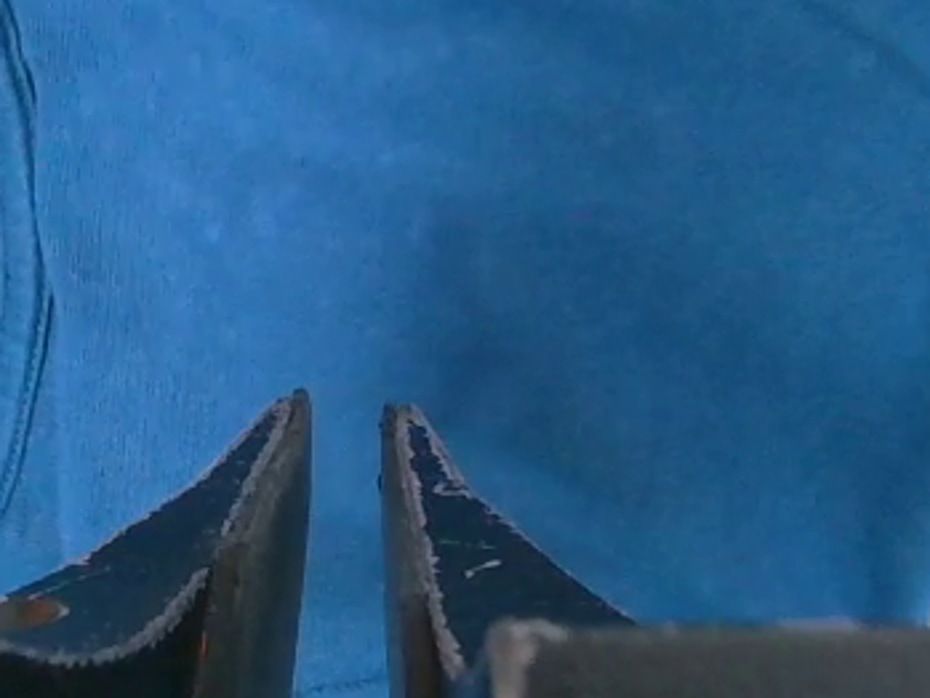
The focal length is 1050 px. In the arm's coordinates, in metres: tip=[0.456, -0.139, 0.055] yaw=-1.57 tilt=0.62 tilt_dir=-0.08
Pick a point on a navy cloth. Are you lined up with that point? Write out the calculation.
Navy cloth: pixel (688, 75)
Where the gripper would land, going straight down: (342, 336)
Error right in the image ≈ 0.060 m
Error up in the image ≈ 0.048 m
Image right, in the arm's axes = (cos(yaw), sin(yaw)) = (cos(-1.57), sin(-1.57)) = (0.001, -1.000)
Image up, in the arm's axes = (-sin(yaw), cos(yaw)) = (1.000, 0.001)
Move = error right × image right + error up × image up = 0.060 × (0.001, -1.000) + 0.048 × (1.000, 0.001) = (0.048, -0.060) m
Target = tip + move = (0.456, -0.139) + (0.048, -0.060) = (0.504, -0.199) m
Distance to move = √(0.048² + (-0.060)²) = 0.077 m
Lined up (within 0.02 m)? 0.077 ≥ 0.02, so no
